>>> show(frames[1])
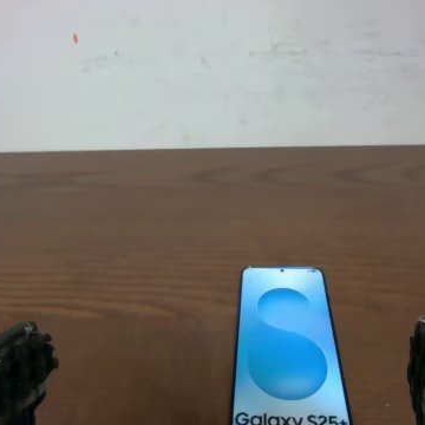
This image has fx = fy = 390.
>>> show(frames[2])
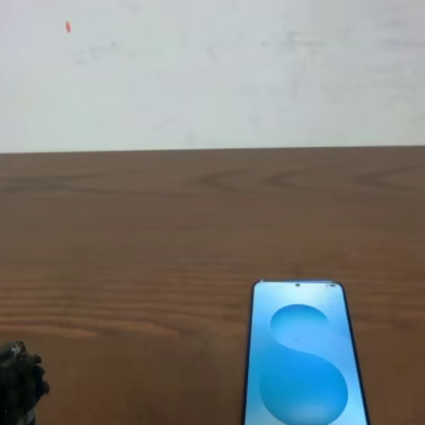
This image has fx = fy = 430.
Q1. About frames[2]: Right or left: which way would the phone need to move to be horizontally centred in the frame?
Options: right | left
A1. left

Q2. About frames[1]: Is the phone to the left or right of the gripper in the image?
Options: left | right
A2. right

